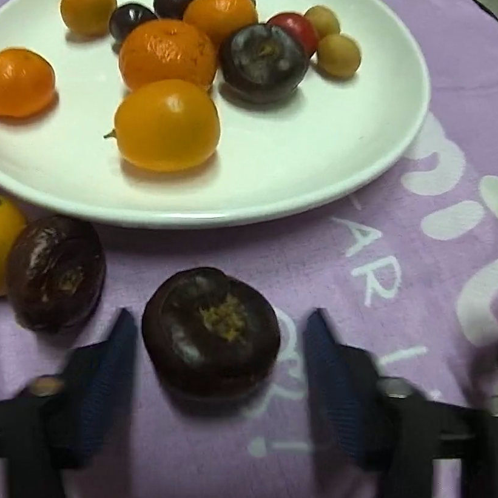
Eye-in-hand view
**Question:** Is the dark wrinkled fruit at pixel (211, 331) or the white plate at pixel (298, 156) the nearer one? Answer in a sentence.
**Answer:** The closer one is the dark wrinkled fruit.

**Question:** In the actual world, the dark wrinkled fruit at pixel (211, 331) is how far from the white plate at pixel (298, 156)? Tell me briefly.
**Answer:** 9.2 centimeters

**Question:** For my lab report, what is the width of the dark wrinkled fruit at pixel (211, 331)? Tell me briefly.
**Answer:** Something like 4.1 centimeters.

